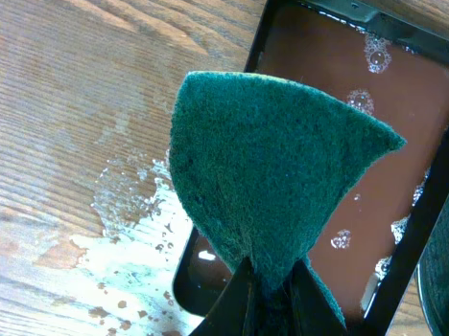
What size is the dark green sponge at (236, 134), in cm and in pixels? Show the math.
Real size ≈ 6.0 cm
Opposite edges: (181, 86), (330, 215)
Apparent size = √((330 - 181)² + (215 - 86)²) = 197 px
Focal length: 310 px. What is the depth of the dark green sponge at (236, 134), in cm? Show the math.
Depth = focal length · real size / apparent size = 310 · 6.0 / 197 = 9.4 cm
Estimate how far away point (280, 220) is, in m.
0.086
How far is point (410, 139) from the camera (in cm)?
27.4
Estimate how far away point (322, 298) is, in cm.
6.7
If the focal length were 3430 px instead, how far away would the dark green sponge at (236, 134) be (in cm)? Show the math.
Depth = focal length · real size / apparent size = 3430 · 6.0 / 197 = 104.5 cm
